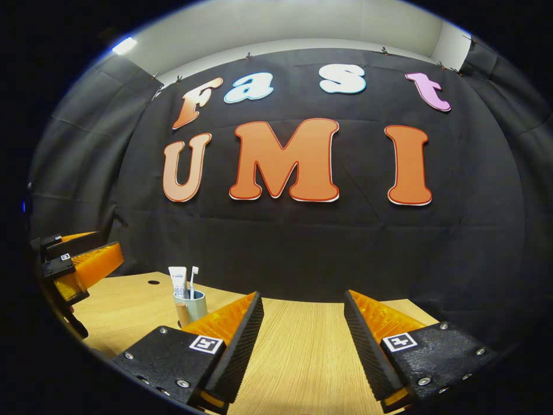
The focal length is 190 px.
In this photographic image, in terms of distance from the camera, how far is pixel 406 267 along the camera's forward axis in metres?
0.451

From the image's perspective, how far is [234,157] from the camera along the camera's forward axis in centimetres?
62.5

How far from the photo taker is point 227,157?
63.3 centimetres

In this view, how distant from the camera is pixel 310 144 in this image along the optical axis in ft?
1.801

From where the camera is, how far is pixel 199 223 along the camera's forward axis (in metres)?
0.655

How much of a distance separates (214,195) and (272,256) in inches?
12.25

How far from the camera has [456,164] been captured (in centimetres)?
39.7

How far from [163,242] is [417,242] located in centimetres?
97.4

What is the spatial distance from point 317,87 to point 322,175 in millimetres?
403

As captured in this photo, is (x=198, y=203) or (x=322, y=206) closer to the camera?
(x=322, y=206)

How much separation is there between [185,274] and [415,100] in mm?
956

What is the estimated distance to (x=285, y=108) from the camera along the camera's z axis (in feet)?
1.906

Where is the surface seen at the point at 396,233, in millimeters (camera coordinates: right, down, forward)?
(350, 84, 467)

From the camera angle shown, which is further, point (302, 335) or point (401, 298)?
point (401, 298)

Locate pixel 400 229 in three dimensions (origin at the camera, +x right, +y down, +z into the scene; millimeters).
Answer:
(363, 72, 463)

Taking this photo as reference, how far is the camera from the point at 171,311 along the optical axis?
411 mm

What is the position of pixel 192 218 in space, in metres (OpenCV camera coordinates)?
(-0.321, 0.046, 0.665)

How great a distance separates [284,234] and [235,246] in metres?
0.179

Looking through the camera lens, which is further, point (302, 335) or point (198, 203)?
point (198, 203)

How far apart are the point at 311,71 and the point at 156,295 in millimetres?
1132

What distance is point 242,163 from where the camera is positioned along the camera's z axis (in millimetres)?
610
